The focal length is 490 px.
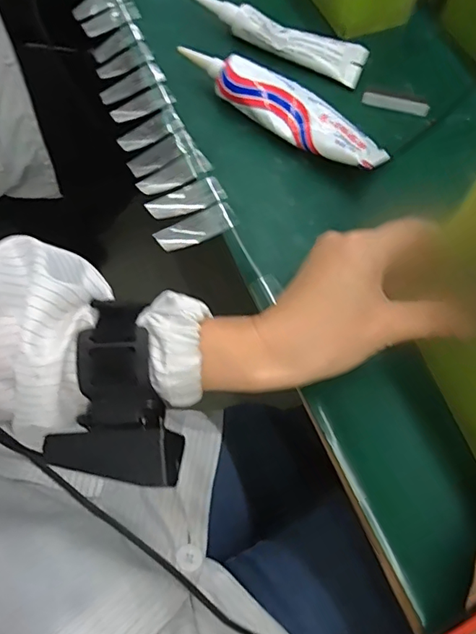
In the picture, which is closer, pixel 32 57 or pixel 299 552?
pixel 299 552

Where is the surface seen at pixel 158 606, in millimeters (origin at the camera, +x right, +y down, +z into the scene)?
(-51, 187, 320)

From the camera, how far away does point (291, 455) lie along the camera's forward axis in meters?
0.500

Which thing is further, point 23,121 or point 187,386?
point 23,121

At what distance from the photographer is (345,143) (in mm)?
349

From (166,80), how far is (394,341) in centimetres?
29.0

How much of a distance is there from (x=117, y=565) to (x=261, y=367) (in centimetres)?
17.5

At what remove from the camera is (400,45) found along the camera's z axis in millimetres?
432

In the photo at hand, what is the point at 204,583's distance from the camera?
36.4cm

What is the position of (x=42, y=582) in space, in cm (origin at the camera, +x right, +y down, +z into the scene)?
(-11.2, 15.3, 28.7)

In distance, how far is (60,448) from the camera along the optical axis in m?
0.270

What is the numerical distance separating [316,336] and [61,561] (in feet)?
0.683

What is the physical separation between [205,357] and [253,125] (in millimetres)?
217

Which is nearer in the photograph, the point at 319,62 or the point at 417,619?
the point at 417,619

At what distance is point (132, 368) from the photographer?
0.251 meters

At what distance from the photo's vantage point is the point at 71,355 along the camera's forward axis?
249 millimetres

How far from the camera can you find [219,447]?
452 mm

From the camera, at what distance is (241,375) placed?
0.252m

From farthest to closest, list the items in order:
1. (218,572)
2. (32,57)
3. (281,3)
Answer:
1. (32,57)
2. (281,3)
3. (218,572)

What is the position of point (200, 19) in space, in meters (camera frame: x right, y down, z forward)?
(-0.032, -0.256, 0.425)

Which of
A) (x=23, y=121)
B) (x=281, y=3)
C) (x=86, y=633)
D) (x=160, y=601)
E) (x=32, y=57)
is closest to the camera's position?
(x=86, y=633)

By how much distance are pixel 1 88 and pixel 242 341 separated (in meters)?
0.620

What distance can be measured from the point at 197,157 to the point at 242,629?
333 mm
